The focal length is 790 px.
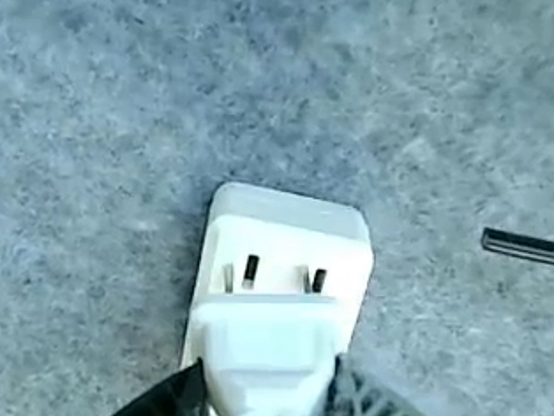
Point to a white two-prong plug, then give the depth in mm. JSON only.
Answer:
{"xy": [269, 344], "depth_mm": 126}

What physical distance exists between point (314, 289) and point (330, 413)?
1.13 inches

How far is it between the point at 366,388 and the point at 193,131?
57 millimetres

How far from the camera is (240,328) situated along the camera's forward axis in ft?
0.42

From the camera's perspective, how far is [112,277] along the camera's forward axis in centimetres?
16.0

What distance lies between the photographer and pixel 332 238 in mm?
143

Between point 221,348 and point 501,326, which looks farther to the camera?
point 501,326

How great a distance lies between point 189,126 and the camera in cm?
14.7

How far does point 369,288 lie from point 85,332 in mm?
60

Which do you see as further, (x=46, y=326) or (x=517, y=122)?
(x=46, y=326)

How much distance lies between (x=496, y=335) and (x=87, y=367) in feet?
0.28

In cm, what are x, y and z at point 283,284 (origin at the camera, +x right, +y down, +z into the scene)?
(0.1, 1.4, 14.6)

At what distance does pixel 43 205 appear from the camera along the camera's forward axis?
6.09 inches

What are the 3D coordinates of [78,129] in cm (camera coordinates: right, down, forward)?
(-3.6, -1.4, 14.8)

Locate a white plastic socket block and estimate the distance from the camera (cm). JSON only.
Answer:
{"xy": [291, 230], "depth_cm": 14.2}

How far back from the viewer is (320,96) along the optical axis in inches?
5.68

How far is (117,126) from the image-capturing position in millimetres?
148

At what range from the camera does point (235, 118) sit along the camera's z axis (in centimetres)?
14.6
